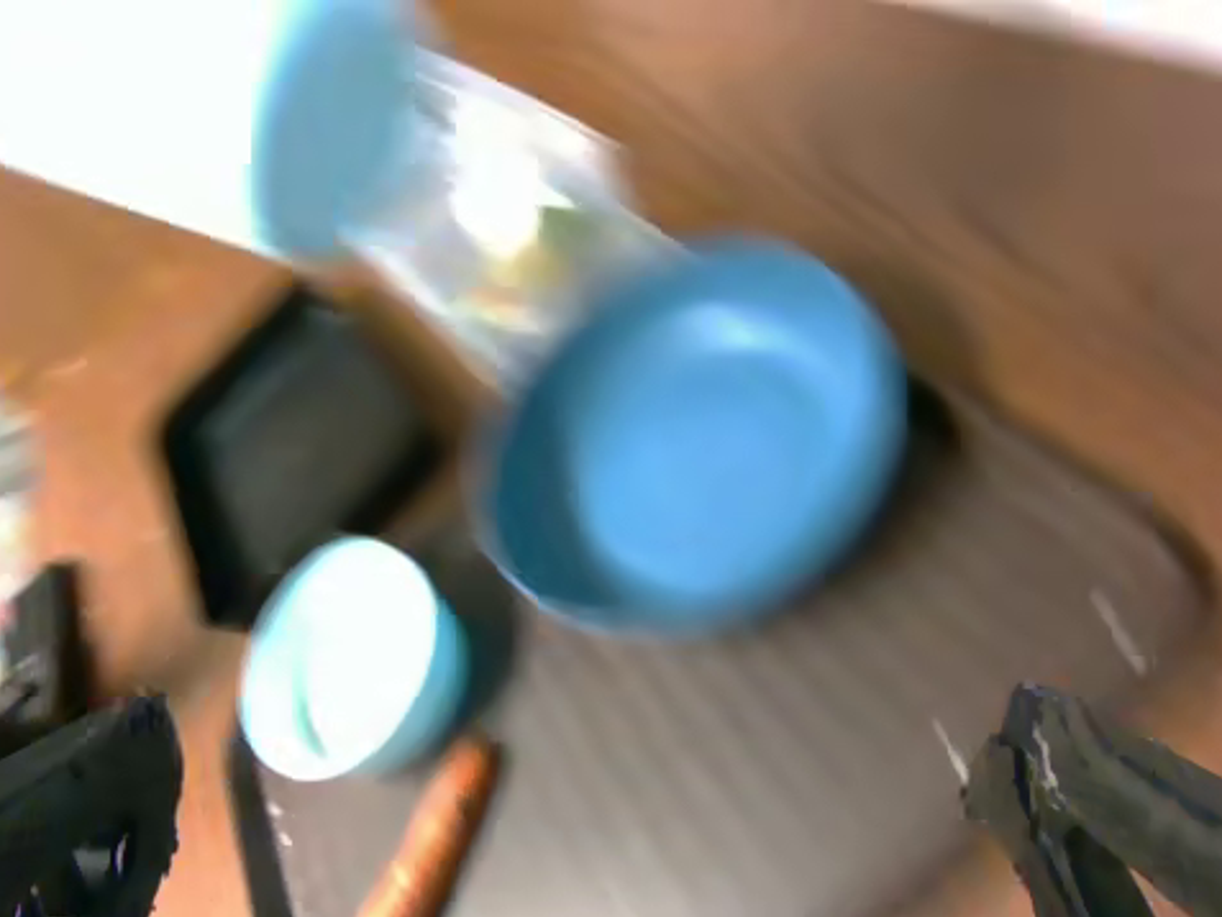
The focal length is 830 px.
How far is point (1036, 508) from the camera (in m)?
0.324
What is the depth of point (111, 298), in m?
0.933
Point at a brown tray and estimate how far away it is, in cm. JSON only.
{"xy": [728, 785], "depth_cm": 33.4}
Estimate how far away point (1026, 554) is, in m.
0.320
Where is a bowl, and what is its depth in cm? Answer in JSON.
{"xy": [695, 449], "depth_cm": 42.4}
